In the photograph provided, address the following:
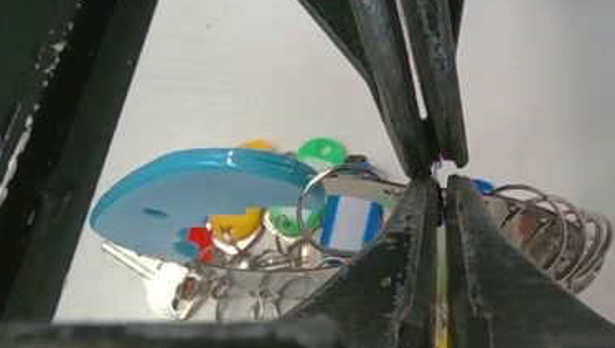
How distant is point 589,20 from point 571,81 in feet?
0.128

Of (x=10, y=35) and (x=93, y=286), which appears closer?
(x=93, y=286)

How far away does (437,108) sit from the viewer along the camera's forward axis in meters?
0.133

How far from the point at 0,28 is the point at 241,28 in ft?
0.419

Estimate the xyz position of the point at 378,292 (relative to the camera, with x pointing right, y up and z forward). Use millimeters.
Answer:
(9, -14, 88)

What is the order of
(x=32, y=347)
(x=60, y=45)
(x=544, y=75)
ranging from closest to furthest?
1. (x=32, y=347)
2. (x=544, y=75)
3. (x=60, y=45)

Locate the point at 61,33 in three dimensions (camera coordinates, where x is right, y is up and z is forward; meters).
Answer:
(-0.124, 0.074, 0.393)

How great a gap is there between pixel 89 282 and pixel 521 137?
0.198 meters

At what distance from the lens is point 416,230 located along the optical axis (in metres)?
0.109

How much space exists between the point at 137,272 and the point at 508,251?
0.821ft

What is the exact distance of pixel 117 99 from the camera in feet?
1.242

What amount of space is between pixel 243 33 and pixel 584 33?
17.5 cm

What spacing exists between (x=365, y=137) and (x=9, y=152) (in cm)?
16.8

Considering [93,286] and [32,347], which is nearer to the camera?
[32,347]

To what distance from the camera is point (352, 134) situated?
13.24 inches

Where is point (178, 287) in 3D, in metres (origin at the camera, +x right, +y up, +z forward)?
(-0.051, -0.046, 0.316)

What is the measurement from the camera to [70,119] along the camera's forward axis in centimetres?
38.2

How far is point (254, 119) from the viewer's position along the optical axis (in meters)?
0.350

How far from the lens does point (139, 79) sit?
0.373 meters

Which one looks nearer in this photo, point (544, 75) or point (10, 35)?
point (544, 75)

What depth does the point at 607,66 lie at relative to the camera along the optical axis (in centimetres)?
32.3

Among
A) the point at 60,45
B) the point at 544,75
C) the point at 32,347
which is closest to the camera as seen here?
the point at 32,347

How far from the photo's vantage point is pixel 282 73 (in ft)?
1.177
